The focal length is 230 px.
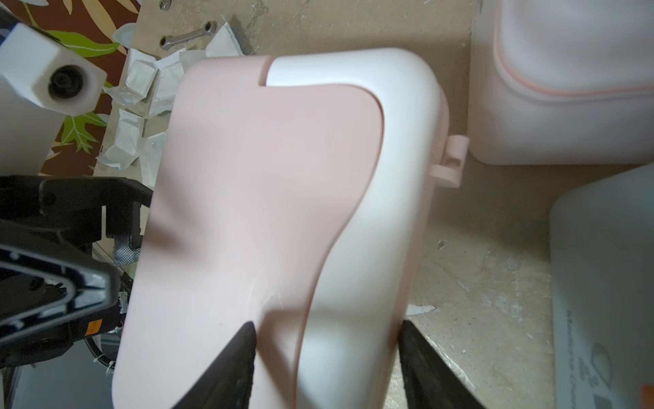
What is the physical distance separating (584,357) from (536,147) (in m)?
0.12

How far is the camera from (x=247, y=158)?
109mm

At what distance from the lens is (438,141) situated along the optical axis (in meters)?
0.09

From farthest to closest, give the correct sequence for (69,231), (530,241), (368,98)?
(530,241), (69,231), (368,98)

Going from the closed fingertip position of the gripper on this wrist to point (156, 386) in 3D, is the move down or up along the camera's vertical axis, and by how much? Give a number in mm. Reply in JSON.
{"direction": "down", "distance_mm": 39}

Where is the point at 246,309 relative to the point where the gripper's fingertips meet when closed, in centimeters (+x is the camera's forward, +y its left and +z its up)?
(0.5, 3.5, 0.7)

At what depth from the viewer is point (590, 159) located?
0.16 m

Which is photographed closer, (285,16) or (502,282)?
(502,282)

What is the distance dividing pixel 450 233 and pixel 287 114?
0.587ft

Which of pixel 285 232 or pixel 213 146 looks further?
pixel 213 146

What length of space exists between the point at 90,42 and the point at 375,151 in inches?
28.34

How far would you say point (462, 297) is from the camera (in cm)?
20.0

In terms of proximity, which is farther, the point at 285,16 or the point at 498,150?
the point at 285,16

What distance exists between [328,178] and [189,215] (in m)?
0.08

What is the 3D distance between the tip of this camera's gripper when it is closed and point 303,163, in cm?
6.7

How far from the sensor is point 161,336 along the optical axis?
123 millimetres

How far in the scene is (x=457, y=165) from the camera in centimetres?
9.0

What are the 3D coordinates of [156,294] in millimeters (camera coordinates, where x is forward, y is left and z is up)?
(128, 93, -47)

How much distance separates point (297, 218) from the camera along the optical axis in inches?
3.73

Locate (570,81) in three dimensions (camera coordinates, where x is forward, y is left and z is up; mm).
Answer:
(79, -85, 39)

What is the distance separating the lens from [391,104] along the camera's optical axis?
8.6 cm

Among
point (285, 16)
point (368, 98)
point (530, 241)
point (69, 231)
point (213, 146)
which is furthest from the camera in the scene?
point (285, 16)

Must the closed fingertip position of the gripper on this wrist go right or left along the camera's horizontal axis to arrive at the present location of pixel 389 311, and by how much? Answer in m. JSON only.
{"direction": "right", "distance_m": 0.023}

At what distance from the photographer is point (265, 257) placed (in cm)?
9.9

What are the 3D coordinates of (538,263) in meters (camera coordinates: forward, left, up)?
(0.181, -0.169, -0.044)

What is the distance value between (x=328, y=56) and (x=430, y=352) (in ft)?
0.37

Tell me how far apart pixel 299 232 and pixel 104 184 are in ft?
0.59
